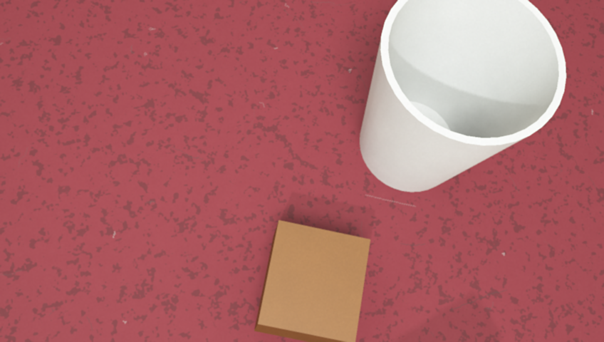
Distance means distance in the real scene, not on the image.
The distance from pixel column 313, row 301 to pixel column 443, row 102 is 138 millimeters.
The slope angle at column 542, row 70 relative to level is 83 degrees.
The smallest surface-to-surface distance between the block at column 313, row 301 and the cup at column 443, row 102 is 39 millimeters.
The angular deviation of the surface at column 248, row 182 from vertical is 90 degrees.
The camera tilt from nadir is 21 degrees.
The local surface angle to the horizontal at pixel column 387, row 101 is 83 degrees.
